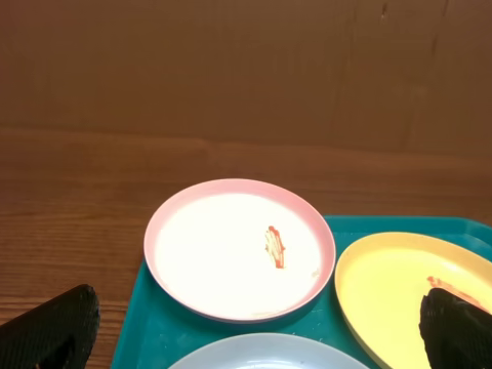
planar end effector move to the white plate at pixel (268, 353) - Right: 0.006 m / down: 0.145 m.
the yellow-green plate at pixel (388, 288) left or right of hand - Right.
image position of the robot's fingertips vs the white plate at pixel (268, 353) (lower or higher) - Higher.
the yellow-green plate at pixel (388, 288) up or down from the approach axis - Down.
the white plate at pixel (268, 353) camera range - 0.243 m.
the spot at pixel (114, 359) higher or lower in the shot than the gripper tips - Lower.
